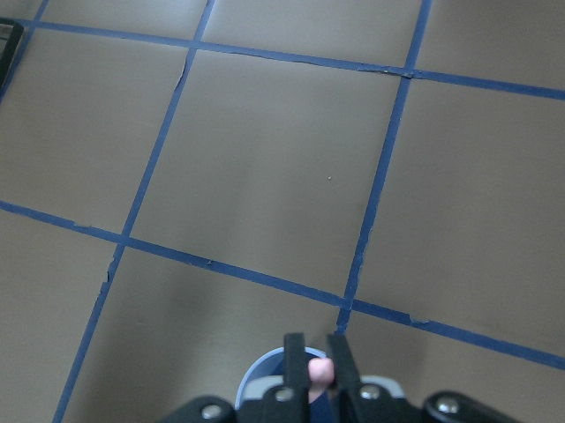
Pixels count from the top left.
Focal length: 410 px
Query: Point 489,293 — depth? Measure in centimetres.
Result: roughly 34.9 cm
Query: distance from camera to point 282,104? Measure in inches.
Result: roughly 17.0 in
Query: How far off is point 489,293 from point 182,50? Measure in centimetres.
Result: roughly 41.0 cm
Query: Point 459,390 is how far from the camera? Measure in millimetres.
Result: roughly 335 mm
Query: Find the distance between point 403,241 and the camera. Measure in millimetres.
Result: roughly 373 mm
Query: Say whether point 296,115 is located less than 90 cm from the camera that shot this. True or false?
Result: true
